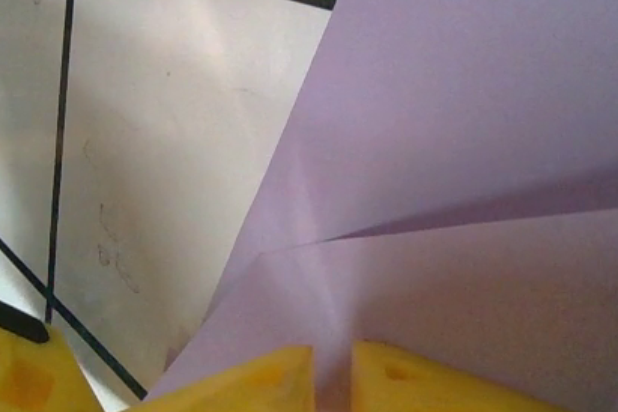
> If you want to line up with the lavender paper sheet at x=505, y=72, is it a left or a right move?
right
